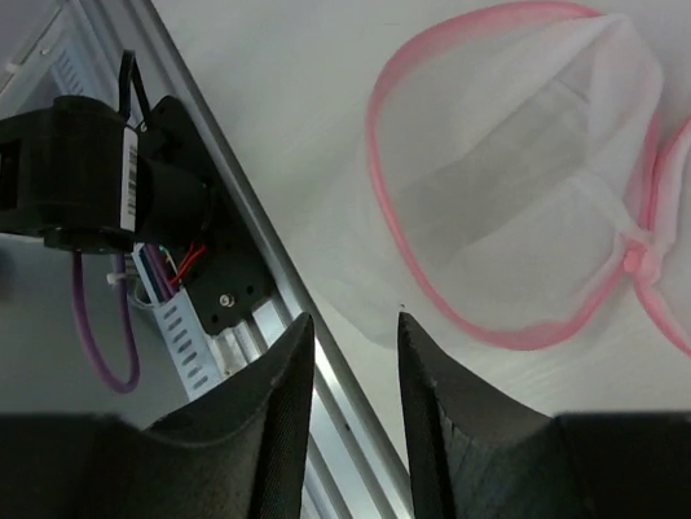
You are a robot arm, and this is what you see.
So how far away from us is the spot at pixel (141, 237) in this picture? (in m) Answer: The camera is 0.349 m from the spot at pixel (141, 237).
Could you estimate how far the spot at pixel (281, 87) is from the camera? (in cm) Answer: Approximately 38.2 cm.
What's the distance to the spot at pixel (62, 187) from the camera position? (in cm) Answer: Approximately 27.9 cm.
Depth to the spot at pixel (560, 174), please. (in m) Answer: Depth: 0.279 m.
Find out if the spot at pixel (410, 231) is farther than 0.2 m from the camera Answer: yes
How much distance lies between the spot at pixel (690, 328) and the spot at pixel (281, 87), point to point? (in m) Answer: Around 0.307 m.
